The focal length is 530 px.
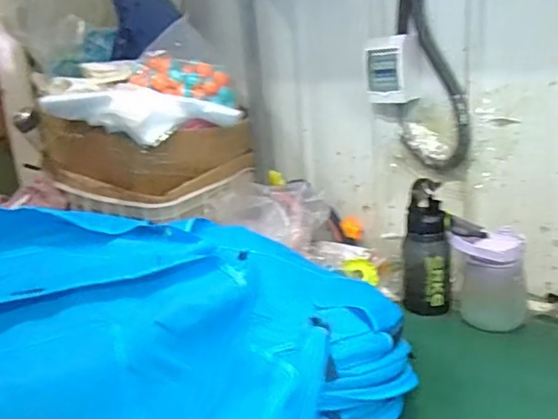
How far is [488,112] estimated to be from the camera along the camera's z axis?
0.988m

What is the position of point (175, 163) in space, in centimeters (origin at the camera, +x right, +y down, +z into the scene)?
(-23.7, -10.5, 120.3)

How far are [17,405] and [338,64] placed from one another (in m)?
0.948

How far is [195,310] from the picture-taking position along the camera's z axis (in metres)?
0.591

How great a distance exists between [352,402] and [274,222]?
515 millimetres

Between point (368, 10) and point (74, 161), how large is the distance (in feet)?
2.479

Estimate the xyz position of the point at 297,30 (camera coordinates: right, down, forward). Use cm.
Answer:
(4.3, -41.2, 121.2)

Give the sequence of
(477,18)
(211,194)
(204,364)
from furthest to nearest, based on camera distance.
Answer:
(211,194) → (477,18) → (204,364)

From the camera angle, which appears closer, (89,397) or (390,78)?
(89,397)

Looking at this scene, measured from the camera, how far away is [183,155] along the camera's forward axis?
121.2cm

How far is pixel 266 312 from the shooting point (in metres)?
0.715

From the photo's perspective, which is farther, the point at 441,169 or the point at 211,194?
the point at 211,194

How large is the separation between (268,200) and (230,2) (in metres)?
0.593

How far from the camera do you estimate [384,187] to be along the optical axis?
1.203 m

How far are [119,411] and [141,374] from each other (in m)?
0.040

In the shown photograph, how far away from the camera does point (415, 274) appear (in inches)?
39.84

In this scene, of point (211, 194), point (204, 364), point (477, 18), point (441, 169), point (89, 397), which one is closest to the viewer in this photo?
point (89, 397)

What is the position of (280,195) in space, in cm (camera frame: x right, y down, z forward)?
(0.3, -3.0, 115.5)

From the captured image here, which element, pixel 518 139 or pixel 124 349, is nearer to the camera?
pixel 124 349

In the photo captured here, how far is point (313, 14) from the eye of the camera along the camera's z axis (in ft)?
3.884

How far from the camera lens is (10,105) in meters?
1.520

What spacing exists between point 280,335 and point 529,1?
0.710 metres

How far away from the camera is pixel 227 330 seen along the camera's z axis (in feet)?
1.961
